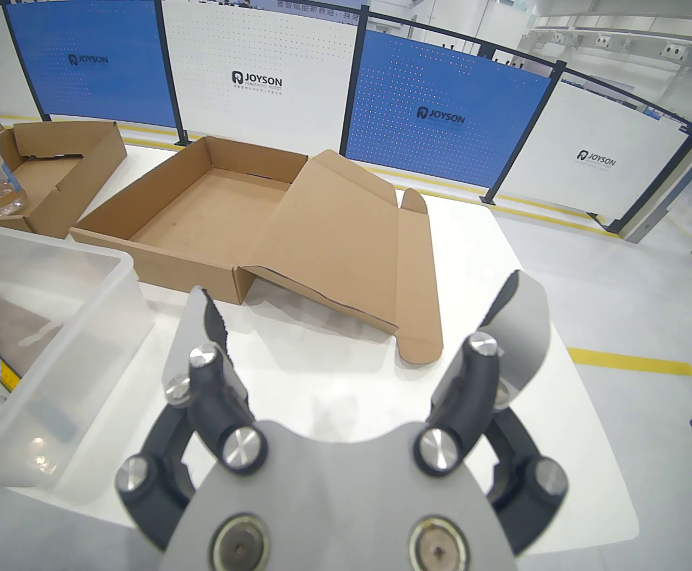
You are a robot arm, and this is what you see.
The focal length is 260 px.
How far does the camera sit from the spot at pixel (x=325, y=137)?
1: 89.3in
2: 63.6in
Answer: 1
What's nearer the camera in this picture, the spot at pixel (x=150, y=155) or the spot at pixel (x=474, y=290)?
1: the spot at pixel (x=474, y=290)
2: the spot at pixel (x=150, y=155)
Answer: 1
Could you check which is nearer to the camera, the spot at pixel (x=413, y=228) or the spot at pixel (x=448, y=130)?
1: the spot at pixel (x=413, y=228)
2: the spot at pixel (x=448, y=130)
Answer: 1
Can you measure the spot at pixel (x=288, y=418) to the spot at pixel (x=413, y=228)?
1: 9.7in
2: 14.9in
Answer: 2
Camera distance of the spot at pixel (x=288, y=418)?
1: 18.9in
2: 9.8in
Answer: 2
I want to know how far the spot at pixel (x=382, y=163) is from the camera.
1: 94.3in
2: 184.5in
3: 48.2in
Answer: 1
